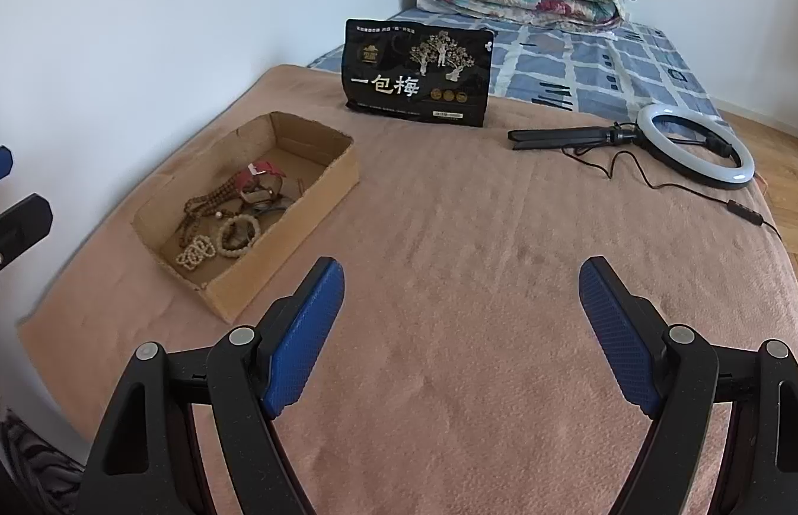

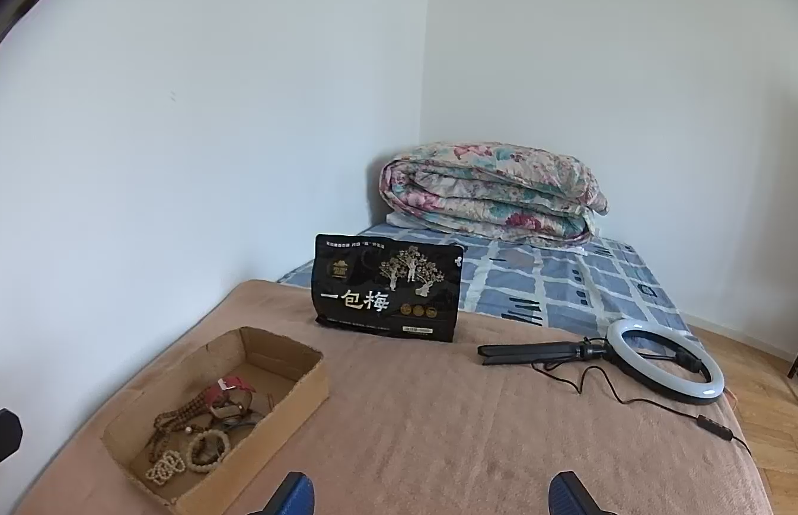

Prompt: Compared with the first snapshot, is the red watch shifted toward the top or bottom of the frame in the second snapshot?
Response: Bottom

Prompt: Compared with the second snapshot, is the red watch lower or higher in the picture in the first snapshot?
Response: Higher

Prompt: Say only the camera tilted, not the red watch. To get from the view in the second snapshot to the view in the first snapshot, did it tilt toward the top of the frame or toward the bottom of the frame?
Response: Toward the bottom of the frame

